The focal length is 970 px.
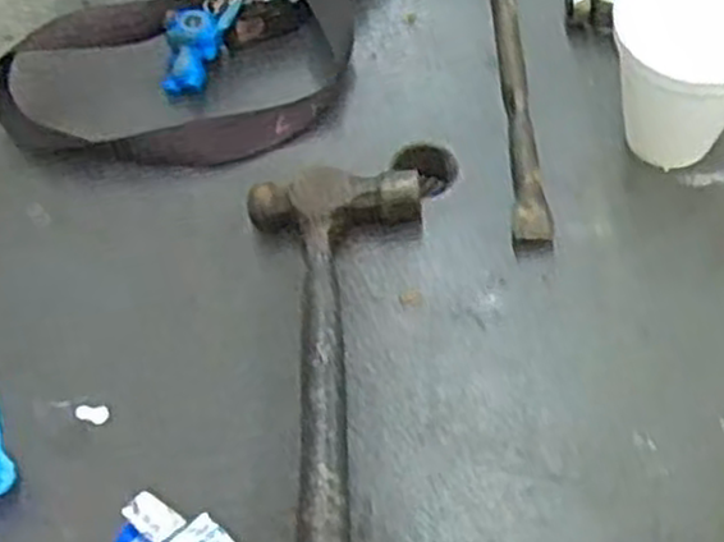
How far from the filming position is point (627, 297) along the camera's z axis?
0.479m

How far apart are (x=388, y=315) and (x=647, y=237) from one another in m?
0.141

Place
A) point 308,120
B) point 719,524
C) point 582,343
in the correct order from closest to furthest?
point 719,524
point 582,343
point 308,120

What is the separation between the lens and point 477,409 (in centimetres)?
46.1

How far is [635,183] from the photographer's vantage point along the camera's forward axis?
508 mm

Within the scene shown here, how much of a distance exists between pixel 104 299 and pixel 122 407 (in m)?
0.062

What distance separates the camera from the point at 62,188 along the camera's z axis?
536mm

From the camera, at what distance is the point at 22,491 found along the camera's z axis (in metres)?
0.457

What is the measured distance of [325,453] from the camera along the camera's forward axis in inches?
16.98

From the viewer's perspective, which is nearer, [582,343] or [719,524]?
[719,524]

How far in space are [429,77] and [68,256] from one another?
0.729 ft

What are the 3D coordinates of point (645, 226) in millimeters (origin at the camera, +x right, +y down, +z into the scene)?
(148, -23, 497)

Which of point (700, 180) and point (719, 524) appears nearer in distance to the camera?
point (719, 524)

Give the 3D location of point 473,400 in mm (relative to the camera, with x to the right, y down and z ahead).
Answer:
(54, 62, 463)

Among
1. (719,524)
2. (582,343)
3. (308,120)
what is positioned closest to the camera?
(719,524)

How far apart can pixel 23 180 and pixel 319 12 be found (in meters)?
0.187

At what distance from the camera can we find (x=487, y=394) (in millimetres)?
463

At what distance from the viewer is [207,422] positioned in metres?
0.472

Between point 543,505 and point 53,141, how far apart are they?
1.082 feet

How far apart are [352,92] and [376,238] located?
107mm

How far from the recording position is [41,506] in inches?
17.89

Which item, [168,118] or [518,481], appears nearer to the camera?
[518,481]

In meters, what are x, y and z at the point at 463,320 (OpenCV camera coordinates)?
(0.051, 0.025, 0.482)
